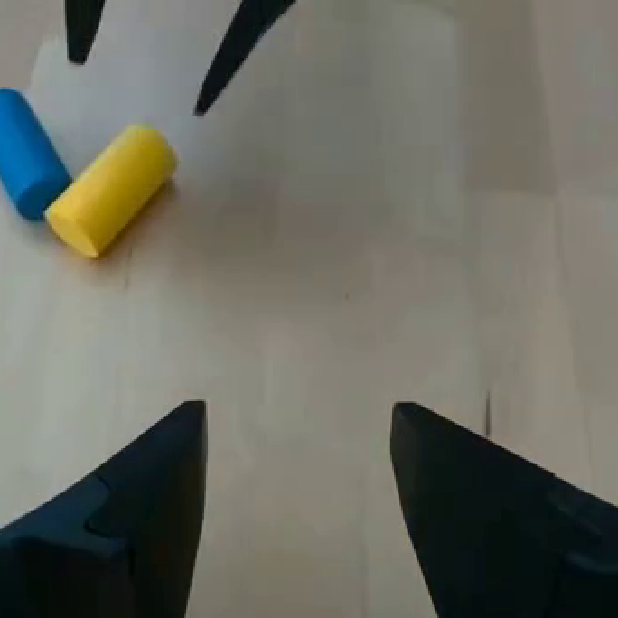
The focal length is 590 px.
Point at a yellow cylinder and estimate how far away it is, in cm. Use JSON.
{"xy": [91, 214], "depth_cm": 25.5}
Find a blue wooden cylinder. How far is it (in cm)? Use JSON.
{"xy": [18, 147], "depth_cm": 26.3}
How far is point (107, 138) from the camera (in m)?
0.300
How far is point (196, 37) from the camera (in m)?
0.329
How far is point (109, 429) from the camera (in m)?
0.243
